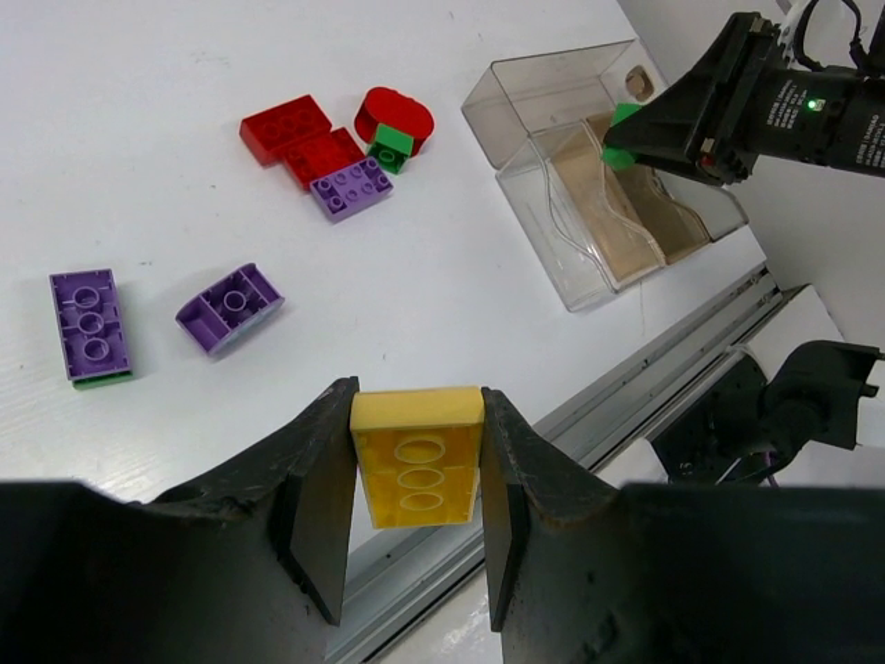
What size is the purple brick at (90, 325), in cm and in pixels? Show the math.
Actual size ≈ 6.1 cm
Endpoints: (80, 272), (100, 374)
Size in the image = √((100 - 80)² + (374 - 272)²) = 104 px
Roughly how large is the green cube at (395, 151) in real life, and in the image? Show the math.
Actual size ≈ 3.2 cm
Endpoints: (373, 142), (409, 158)
Size in the image = √((409 - 373)² + (158 - 142)²) = 39 px
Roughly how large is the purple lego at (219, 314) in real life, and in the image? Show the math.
Actual size ≈ 6.1 cm
Endpoints: (191, 335), (266, 281)
Size in the image = √((266 - 191)² + (335 - 281)²) = 92 px
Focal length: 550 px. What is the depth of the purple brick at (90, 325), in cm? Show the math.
Depth = focal length × actual size / size in the image = 550 × 6.1 / 104 = 32.3 cm
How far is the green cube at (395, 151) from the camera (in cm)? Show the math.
Depth = focal length × actual size / size in the image = 550 × 3.2 / 39 = 45.1 cm
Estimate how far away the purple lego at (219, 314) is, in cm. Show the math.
Depth = focal length × actual size / size in the image = 550 × 6.1 / 92 = 36.5 cm
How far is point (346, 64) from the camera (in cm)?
48.4
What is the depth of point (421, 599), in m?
0.390
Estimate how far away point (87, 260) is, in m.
0.347
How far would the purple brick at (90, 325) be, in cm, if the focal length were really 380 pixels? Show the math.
Depth = focal length × actual size / size in the image = 380 × 6.1 / 104 = 22.3 cm
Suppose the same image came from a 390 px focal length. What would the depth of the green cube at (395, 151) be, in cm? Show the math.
Depth = focal length × actual size / size in the image = 390 × 3.2 / 39 = 32.0 cm
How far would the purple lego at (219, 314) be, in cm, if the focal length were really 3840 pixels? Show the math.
Depth = focal length × actual size / size in the image = 3840 × 6.1 / 92 = 254.6 cm
